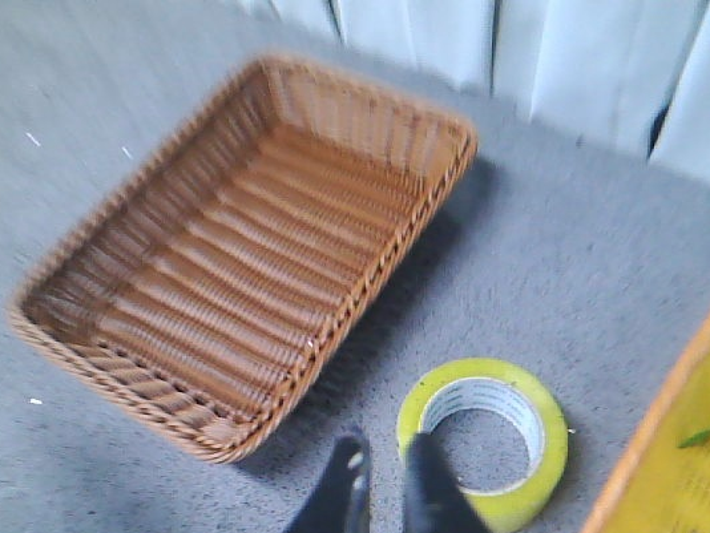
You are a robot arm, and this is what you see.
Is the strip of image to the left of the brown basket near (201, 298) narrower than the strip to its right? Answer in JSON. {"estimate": "yes"}
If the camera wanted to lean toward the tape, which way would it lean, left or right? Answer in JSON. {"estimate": "right"}
